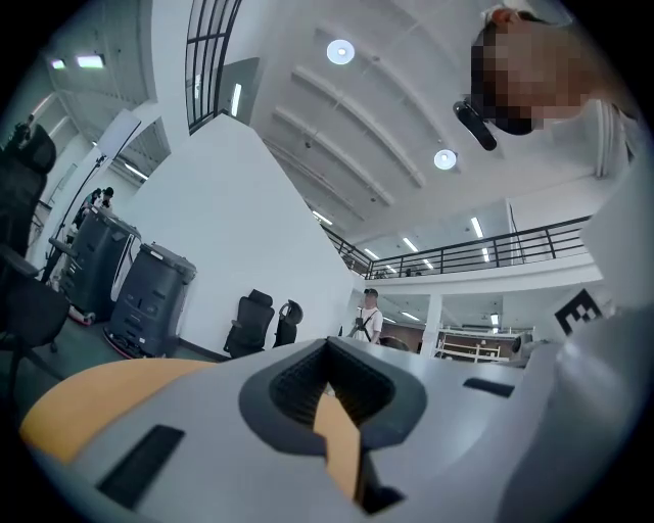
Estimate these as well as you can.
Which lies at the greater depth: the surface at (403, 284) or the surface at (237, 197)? Farther: the surface at (403, 284)
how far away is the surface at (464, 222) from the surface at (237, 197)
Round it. approx 7.5 metres
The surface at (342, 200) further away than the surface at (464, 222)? Yes.
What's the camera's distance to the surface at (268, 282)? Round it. 2.2 metres, roughly.
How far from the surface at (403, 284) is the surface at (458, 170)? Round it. About 4.7 metres, straight-line.
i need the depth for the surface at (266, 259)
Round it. About 2.2 metres.
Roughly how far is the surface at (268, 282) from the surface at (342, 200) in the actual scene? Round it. 6.2 metres
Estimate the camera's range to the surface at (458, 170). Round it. Maybe 4.1 metres.
